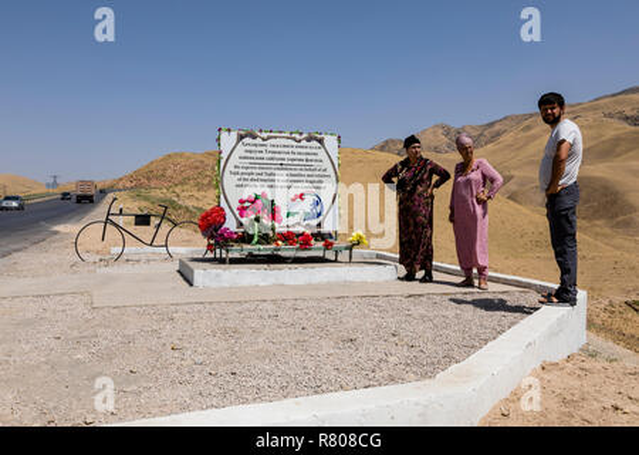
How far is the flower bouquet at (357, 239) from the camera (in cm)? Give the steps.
Endpoints: (349, 241), (367, 241)
Physical span ≈ 30.2 cm
Apparent span = 367 - 349 = 18 px
Focal length ≈ 500 px
Depth = focal length · physical span / apparent span = 500 · 30.2 / 18 = 838.9 cm
